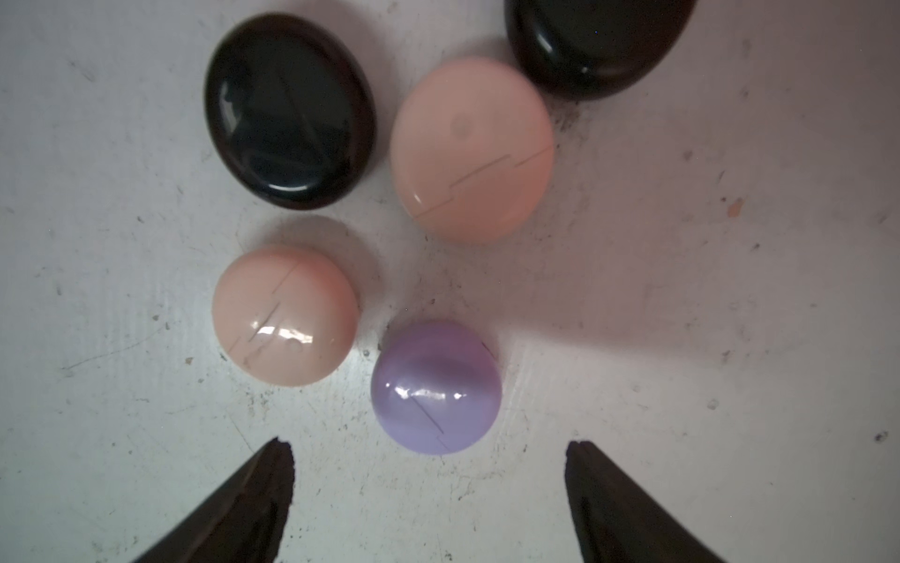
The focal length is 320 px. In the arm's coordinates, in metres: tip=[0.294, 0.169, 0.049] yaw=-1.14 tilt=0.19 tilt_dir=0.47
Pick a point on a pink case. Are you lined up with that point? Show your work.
Pink case: pixel (288, 316)
Where the gripper would land: (439, 417)
Offset right in the picture ≈ -0.050 m
Offset up in the picture ≈ 0.035 m
Picture right, in the arm's axes = (cos(yaw), sin(yaw)) = (cos(-1.14), sin(-1.14)) = (0.418, -0.909)
Picture up, in the arm's axes = (-sin(yaw), cos(yaw)) = (0.909, 0.418)
Move = offset right · picture right + offset up · picture up = -0.050 · (0.418, -0.909) + 0.035 · (0.909, 0.418) = (0.011, 0.060) m
Goal = tip + move = (0.294, 0.169) + (0.011, 0.060) = (0.305, 0.229) m
Distance to move = √(0.011² + 0.060²) = 0.061 m
Lined up (within 0.02 m)? 0.061 ≥ 0.02, so no
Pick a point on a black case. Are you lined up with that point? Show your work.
Black case: pixel (290, 111)
Where the gripper would land: (439, 417)
Offset right in the picture ≈ -0.043 m
Offset up in the picture ≈ 0.093 m
Picture right, in the arm's axes = (cos(yaw), sin(yaw)) = (cos(-1.14), sin(-1.14)) = (0.418, -0.909)
Picture up, in the arm's axes = (-sin(yaw), cos(yaw)) = (0.909, 0.418)
Move = offset right · picture right + offset up · picture up = -0.043 · (0.418, -0.909) + 0.093 · (0.909, 0.418) = (0.067, 0.078) m
Goal = tip + move = (0.294, 0.169) + (0.067, 0.078) = (0.361, 0.247) m
Distance to move = √(0.067² + 0.078²) = 0.103 m
Lined up (within 0.02 m)? 0.103 ≥ 0.02, so no
